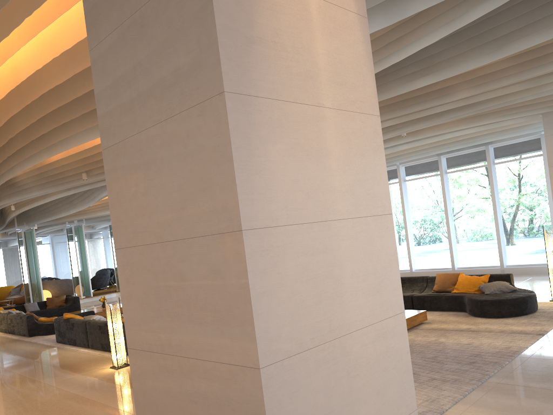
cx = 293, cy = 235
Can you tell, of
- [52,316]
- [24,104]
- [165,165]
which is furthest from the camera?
[52,316]

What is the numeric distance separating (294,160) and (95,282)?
24185 mm

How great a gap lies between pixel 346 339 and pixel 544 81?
606 cm

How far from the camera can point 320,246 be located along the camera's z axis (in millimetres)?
2513

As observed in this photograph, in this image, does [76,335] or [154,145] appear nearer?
[154,145]

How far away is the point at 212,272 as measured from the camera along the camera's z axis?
232 cm

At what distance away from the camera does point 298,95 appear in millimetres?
2498

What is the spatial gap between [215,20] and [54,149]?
628 centimetres

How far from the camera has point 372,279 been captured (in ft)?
9.25

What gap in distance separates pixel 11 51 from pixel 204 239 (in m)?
4.02

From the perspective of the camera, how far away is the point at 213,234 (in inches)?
90.1

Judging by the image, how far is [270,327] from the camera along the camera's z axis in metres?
2.21

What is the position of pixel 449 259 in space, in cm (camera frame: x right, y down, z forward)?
(460, 72, 1411)

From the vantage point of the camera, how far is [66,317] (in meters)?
10.6

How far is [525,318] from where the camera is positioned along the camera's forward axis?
25.1ft

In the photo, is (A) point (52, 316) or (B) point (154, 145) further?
(A) point (52, 316)

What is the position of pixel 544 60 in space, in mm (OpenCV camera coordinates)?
(3226, -2235, 6142)

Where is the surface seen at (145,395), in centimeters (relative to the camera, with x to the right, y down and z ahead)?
(-90, 97, 290)

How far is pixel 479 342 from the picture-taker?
21.6 feet

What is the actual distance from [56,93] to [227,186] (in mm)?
4822

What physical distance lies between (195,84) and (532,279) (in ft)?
37.0

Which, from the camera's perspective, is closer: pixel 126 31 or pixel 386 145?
pixel 126 31

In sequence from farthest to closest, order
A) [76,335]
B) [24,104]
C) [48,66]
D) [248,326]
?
[76,335] → [24,104] → [48,66] → [248,326]
